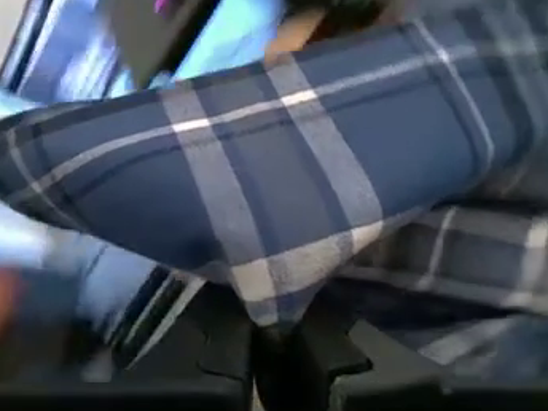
[request] Quick one: depth of the surface at column 222, row 402? Tell me briefly.
[reply] That's 3.5 centimetres.
[request] Quick one: depth of the surface at column 99, row 50? Tell me briefly.
[reply] That's 283.7 centimetres.
[request] Quick one: depth of the surface at column 183, row 338? Tell me briefly.
[reply] That's 6.8 centimetres.
[request] Quick one: depth of the surface at column 247, row 274? Tell me briefly.
[reply] That's 8.6 centimetres.
[request] Quick one: depth of the surface at column 262, row 271? Tell me briefly.
[reply] That's 8.6 centimetres.
[request] Quick one: depth of the surface at column 48, row 15? Tell me briefly.
[reply] That's 264.5 centimetres.
[request] Let me check the distance from the surface at column 183, row 338 to the surface at column 48, row 15. Tell me briefly.
[reply] That's roughly 304.0 centimetres.
